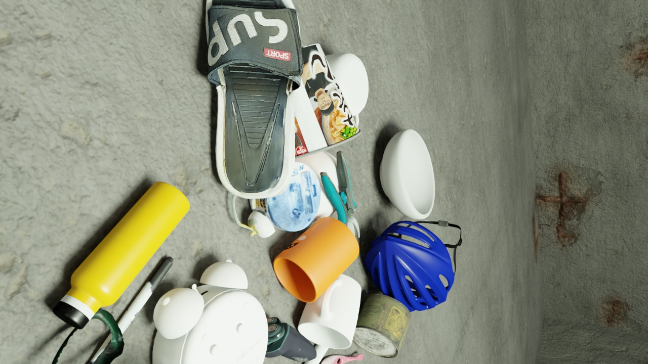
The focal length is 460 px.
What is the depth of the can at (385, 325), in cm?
82.6
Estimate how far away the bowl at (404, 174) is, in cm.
91.0
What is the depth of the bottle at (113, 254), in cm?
42.2
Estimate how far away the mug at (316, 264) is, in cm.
65.6
